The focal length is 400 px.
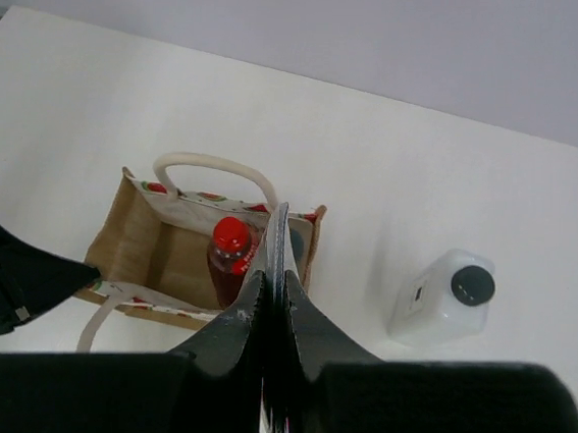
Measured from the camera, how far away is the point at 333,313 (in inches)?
20.00

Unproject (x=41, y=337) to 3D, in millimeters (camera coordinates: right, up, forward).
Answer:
(-306, -150, 481)

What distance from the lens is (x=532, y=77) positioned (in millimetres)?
544

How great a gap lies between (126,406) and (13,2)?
90.4cm

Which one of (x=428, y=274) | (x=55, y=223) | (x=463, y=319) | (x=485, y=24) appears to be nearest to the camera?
(x=463, y=319)

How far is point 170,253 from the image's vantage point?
528mm

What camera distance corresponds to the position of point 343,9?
52.9 centimetres

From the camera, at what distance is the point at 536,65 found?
0.526 metres

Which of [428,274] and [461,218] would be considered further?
[461,218]

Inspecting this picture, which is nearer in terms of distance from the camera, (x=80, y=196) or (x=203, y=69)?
(x=80, y=196)

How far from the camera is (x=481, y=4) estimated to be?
0.472 metres

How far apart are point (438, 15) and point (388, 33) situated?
67 millimetres

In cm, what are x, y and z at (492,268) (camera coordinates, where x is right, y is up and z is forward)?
(19.4, -5.0, 38.0)

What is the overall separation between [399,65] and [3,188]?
0.596 m

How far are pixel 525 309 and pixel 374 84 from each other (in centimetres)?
39.2

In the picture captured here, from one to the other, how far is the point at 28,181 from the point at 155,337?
29.8 cm

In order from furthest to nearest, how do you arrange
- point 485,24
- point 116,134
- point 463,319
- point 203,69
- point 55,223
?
point 203,69
point 116,134
point 55,223
point 485,24
point 463,319

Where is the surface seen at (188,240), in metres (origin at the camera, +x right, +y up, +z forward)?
(-0.136, -0.033, 0.534)

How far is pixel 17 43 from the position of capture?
26.07 inches

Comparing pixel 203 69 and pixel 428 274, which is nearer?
pixel 428 274

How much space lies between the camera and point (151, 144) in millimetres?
597

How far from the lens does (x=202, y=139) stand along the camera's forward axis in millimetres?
605

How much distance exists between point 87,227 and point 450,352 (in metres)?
0.506
